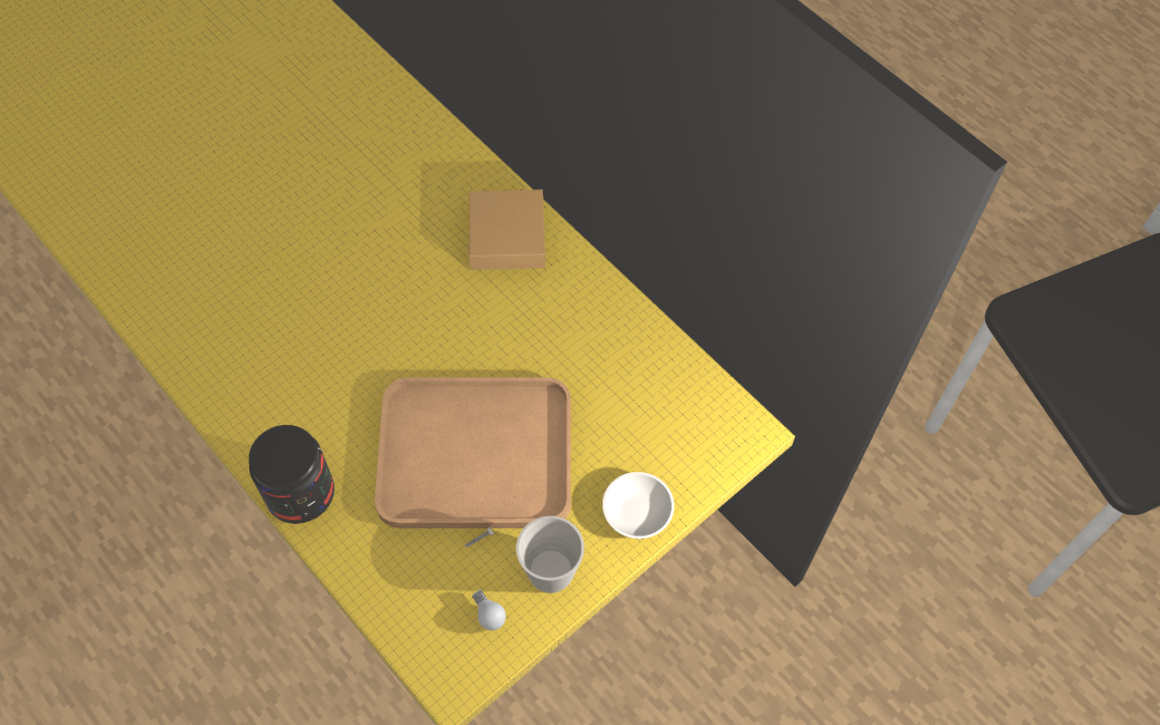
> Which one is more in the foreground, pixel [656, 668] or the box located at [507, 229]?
box located at [507, 229]
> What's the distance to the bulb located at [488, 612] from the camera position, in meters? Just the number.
1.43
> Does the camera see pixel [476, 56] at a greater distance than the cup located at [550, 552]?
Yes.
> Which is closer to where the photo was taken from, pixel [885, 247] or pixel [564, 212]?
pixel [885, 247]
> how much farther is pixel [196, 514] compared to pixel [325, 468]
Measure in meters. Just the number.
1.05
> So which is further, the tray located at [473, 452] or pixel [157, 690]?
pixel [157, 690]
